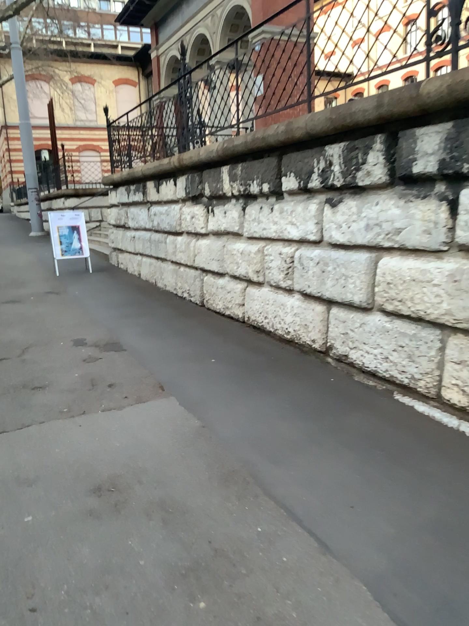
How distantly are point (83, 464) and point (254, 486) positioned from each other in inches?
37.7

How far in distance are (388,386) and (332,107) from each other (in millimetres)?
2118

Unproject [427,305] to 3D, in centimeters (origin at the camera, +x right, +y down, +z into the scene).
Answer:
(122, 0, 330)

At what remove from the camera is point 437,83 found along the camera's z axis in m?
3.01

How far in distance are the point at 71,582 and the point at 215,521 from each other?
2.12ft

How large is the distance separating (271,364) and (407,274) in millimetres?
1434

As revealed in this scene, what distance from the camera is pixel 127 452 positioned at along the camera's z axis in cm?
298

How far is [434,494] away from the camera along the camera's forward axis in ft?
8.14

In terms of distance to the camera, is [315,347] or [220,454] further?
[315,347]

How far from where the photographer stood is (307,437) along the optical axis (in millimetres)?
3094

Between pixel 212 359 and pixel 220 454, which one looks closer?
pixel 220 454

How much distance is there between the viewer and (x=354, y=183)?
13.0 ft

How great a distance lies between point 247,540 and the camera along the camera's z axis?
7.25 ft

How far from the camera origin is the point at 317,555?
2.11 metres

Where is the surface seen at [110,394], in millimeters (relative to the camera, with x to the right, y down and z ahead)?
(-915, 648, 3877)

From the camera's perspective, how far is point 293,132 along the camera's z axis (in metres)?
4.49

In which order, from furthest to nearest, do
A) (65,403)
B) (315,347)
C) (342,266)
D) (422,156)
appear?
(315,347) → (342,266) → (65,403) → (422,156)

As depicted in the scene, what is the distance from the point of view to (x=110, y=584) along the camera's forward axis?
1980 millimetres

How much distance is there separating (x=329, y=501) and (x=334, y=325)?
1959mm

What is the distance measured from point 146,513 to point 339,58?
11.5 ft

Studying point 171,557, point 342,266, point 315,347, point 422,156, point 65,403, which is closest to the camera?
point 171,557

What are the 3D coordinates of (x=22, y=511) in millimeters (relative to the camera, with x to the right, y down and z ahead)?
(-989, 958, 2449)

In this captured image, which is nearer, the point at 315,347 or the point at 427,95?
the point at 427,95
